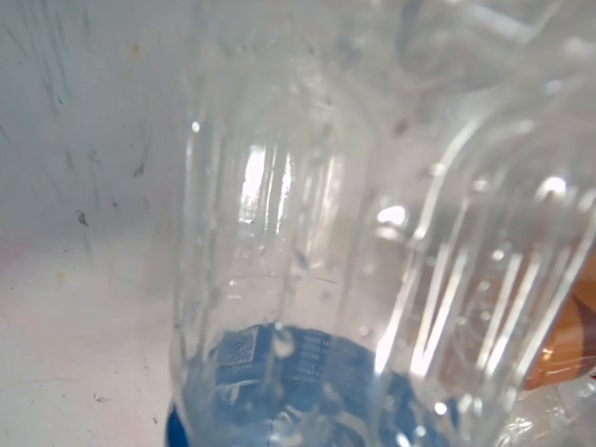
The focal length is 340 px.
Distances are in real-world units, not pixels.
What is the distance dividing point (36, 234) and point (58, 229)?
13mm

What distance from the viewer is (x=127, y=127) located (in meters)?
0.199

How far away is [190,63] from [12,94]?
10.0 centimetres

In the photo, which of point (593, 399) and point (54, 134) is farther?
point (54, 134)

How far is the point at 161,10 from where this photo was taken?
203 mm

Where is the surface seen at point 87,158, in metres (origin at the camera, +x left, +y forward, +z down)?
(0.120, 0.198, -0.033)

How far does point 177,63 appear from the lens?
0.202 meters

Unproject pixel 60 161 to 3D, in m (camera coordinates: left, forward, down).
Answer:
(0.135, 0.197, -0.031)

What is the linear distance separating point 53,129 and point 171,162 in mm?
67

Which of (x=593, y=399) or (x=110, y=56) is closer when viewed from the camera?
(x=593, y=399)

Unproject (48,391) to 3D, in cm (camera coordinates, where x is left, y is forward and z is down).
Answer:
(15.2, 19.0, 9.5)

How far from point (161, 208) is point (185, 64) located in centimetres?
7.5

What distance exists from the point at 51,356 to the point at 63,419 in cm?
3.7

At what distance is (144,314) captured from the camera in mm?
195

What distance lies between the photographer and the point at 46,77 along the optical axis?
19.8 centimetres

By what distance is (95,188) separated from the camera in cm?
19.7

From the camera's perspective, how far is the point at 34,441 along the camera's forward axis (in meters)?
0.188

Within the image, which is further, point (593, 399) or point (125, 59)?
point (125, 59)

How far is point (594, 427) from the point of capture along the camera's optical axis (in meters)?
0.153

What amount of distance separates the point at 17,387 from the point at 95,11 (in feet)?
0.678

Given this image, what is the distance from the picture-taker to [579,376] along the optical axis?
0.152 meters
